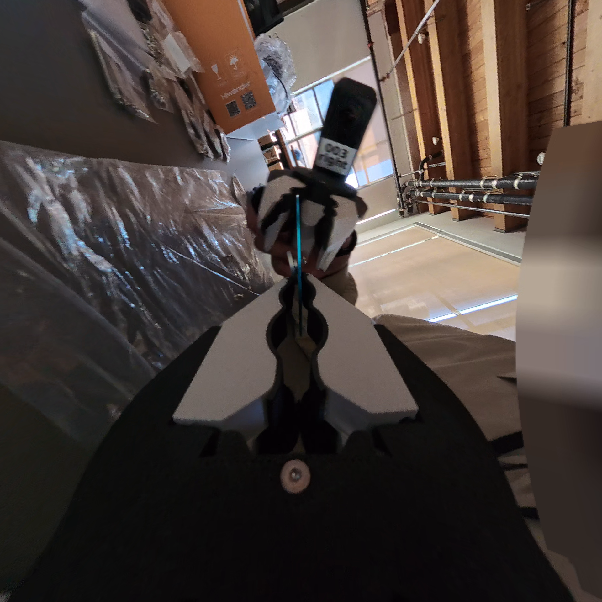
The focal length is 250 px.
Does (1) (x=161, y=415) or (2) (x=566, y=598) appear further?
(1) (x=161, y=415)

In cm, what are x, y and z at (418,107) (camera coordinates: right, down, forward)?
(218.8, -359.8, 469.4)

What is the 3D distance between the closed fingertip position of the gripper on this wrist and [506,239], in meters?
4.282

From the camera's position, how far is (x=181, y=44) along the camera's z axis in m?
0.254

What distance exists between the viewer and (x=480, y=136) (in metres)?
3.849

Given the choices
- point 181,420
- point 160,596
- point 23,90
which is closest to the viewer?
point 160,596

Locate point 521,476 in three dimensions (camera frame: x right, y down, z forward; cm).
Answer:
(20.2, 16.1, 23.2)

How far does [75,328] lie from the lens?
0.320ft

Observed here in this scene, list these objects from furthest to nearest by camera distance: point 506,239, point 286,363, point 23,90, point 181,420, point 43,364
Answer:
1. point 506,239
2. point 286,363
3. point 23,90
4. point 43,364
5. point 181,420

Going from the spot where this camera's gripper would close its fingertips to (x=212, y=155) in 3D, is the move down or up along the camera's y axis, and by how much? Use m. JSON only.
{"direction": "up", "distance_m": 0.151}

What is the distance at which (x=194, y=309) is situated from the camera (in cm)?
17.6

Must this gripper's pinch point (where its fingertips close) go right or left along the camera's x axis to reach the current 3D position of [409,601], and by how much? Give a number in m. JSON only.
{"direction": "right", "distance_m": 0.016}

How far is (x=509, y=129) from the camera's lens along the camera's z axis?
302.0 centimetres

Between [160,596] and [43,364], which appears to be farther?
[43,364]

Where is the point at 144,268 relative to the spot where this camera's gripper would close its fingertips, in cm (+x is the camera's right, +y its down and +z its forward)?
(-8.8, -0.4, -1.0)

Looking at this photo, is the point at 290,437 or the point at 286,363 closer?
the point at 290,437

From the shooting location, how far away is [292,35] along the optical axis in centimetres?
485.0

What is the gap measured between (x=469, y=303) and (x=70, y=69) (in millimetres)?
3100

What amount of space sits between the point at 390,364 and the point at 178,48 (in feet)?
1.155

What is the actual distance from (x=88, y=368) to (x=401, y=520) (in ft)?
0.374

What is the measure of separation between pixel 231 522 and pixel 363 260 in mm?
5110

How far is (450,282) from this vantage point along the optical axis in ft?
10.169

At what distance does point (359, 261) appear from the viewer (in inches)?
193.68

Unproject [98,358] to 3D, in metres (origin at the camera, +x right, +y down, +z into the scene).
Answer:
(-0.082, 0.024, 0.103)

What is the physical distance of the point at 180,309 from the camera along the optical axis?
0.161 metres

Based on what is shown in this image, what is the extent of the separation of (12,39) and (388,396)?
0.683 feet

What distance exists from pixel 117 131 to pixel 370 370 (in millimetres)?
201
